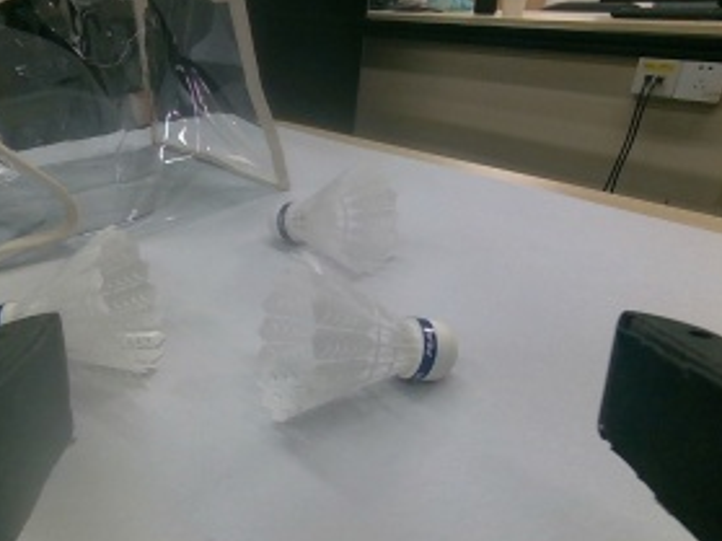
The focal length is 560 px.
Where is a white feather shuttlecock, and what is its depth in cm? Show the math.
Pixel: (340, 223)
Opposite edges: (311, 197), (398, 237)
Size in pixels = √((398 - 311)² + (237 - 197)²) = 96 px
Real size ≈ 6.1 cm
Depth = focal length × real size / size in pixels = 560 × 6.1 / 96 = 35.6 cm
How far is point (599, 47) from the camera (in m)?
1.408
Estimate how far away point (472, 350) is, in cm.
26.0
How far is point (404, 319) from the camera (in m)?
0.232
